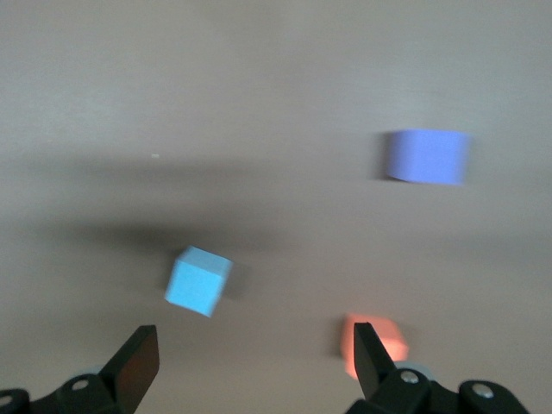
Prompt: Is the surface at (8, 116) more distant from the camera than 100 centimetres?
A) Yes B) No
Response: B

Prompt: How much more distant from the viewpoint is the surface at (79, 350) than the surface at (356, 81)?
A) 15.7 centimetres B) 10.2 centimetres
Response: B

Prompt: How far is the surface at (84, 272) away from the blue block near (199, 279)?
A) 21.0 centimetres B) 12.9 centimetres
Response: A

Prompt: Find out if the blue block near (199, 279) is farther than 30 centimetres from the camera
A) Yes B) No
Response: A

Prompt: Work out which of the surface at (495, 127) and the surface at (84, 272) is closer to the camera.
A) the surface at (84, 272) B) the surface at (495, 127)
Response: B

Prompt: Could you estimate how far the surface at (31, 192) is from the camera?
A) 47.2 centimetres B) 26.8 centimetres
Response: A

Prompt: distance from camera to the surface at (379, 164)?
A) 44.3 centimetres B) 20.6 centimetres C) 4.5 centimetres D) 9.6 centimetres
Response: A

